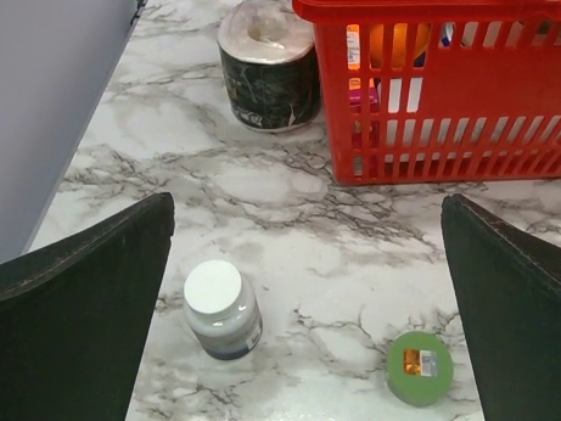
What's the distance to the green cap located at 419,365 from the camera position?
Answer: 35.1 cm.
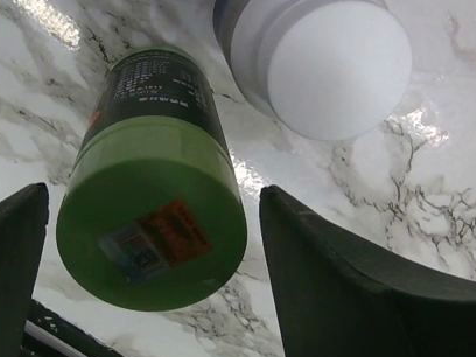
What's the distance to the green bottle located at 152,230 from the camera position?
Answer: 11.5 cm.
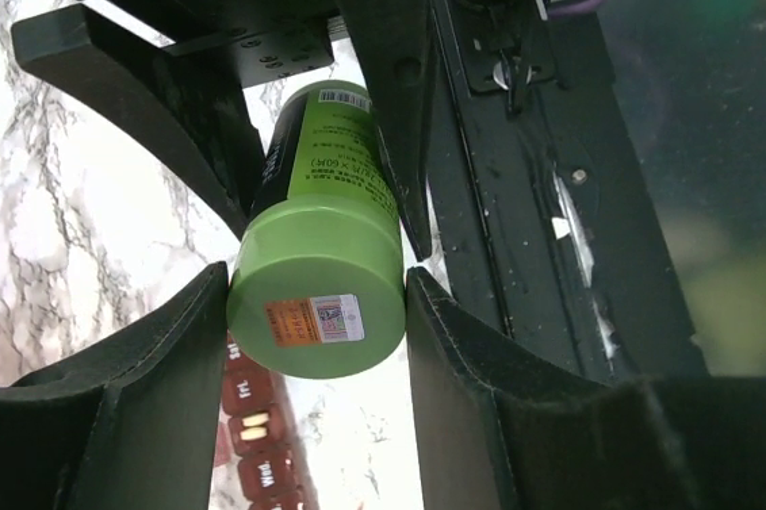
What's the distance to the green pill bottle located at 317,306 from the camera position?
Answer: 13.9 cm.
